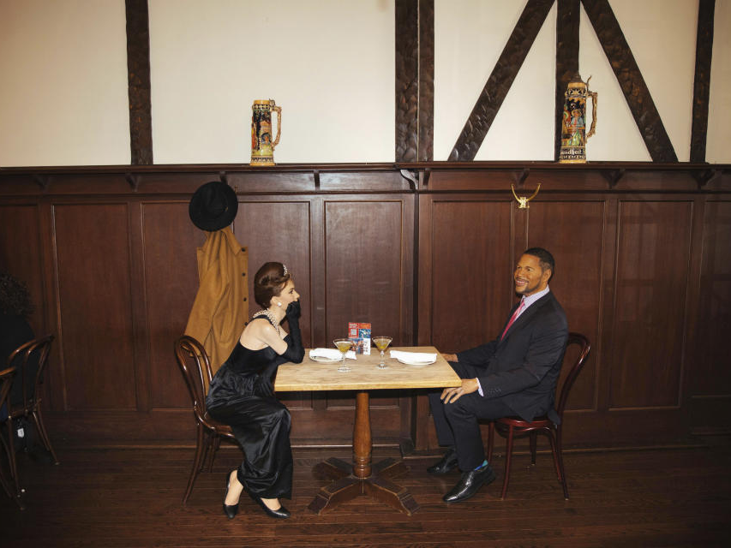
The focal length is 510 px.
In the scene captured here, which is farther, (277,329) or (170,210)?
(170,210)

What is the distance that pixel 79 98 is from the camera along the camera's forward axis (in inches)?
151

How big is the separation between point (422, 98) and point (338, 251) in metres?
1.29

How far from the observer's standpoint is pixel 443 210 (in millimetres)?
3692

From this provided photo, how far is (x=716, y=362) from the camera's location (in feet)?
13.3

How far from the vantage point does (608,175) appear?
374 centimetres

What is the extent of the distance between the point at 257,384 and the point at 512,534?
5.56 ft

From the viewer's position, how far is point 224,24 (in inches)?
147

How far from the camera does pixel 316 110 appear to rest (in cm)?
383

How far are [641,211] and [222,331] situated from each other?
3233 mm

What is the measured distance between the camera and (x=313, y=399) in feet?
12.9

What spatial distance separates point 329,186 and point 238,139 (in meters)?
0.78

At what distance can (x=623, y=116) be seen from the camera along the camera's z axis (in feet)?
12.8

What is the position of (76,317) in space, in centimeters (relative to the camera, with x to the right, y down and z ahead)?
(-221, 33, 388)

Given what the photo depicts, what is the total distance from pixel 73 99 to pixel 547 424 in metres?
4.08

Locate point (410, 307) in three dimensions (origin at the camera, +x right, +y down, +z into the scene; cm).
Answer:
(34, 26, 386)

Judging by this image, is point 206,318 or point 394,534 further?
point 206,318

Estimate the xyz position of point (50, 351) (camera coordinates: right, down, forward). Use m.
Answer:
(-2.42, 0.60, 3.90)

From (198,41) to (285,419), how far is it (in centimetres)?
281

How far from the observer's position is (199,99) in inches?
150

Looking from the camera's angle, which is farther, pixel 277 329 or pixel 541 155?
pixel 541 155
